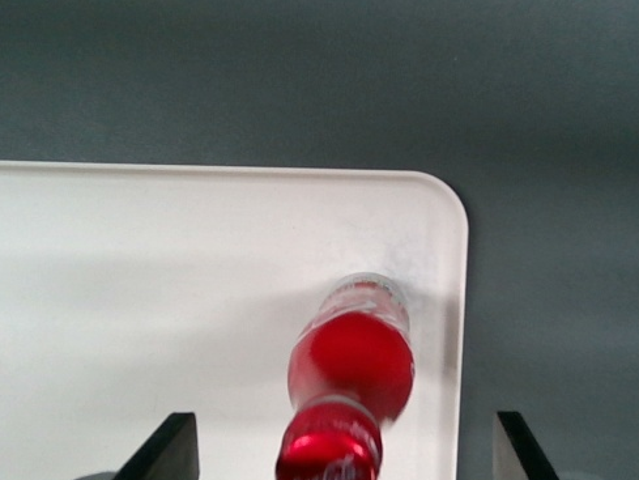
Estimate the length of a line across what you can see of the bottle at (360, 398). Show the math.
Physical span: about 4.2 cm
Edges: (289, 388), (404, 405)
Apparent span = sqrt((404 - 289)^2 + (405 - 388)^2) = 116 px
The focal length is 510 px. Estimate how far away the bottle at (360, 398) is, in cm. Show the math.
Depth = focal length * physical span / apparent span = 510 * 4.2 / 116 = 18.5 cm
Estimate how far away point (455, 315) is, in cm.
31.2
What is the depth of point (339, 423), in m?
0.13
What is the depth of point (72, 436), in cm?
32.0
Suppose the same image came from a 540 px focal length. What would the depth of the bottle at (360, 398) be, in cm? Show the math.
Depth = focal length * physical span / apparent span = 540 * 4.2 / 116 = 19.6 cm
